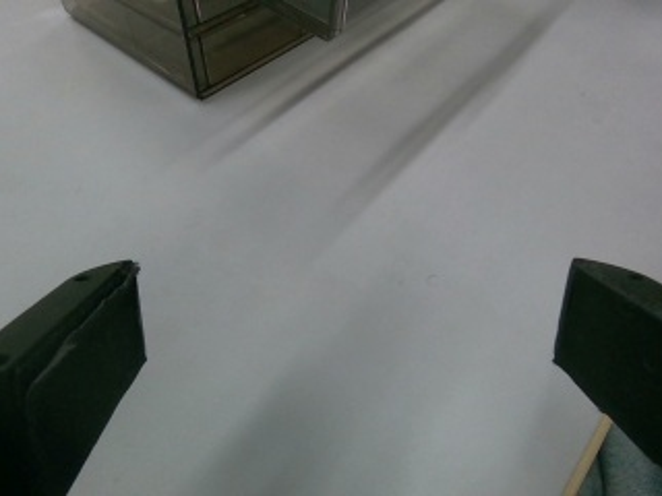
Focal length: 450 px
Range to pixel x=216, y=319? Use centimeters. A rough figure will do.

16

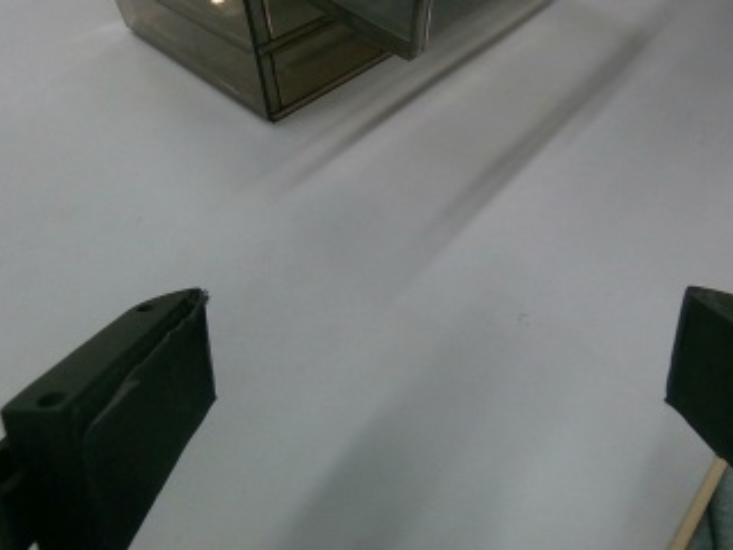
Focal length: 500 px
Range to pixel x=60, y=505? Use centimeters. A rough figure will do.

6

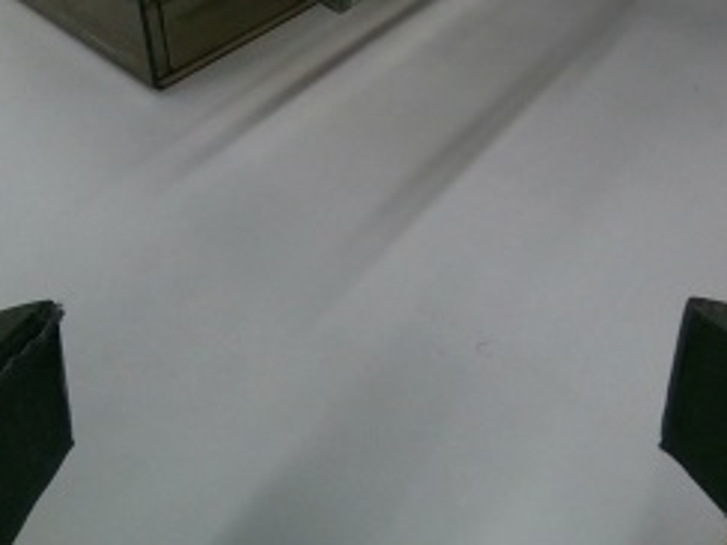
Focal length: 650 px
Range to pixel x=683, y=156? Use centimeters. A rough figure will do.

24

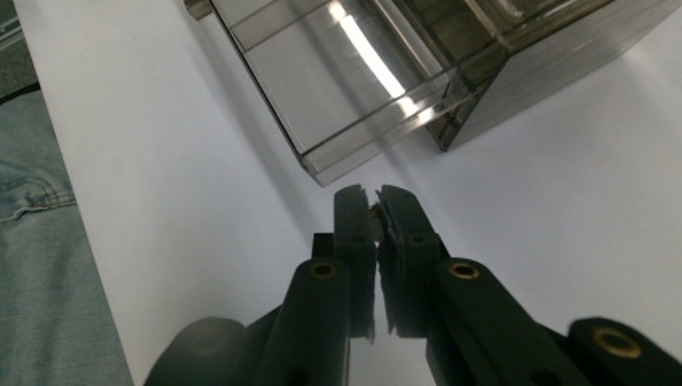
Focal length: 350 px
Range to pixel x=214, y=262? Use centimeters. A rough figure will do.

21

